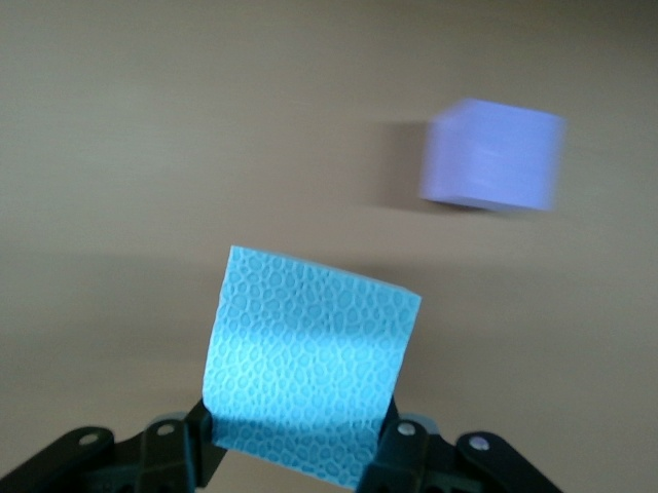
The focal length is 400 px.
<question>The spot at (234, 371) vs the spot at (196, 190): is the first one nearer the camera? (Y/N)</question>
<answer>Y</answer>
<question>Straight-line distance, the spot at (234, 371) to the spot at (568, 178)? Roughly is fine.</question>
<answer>~31cm</answer>
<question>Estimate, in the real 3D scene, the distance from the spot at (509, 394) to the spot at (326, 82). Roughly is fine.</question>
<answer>~29cm</answer>
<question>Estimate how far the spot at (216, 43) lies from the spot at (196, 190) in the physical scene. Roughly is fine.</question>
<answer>~10cm</answer>
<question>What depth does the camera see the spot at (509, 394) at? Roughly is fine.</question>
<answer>~33cm</answer>
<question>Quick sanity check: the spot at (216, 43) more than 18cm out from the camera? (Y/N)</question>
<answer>Y</answer>
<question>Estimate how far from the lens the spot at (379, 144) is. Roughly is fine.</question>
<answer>~30cm</answer>
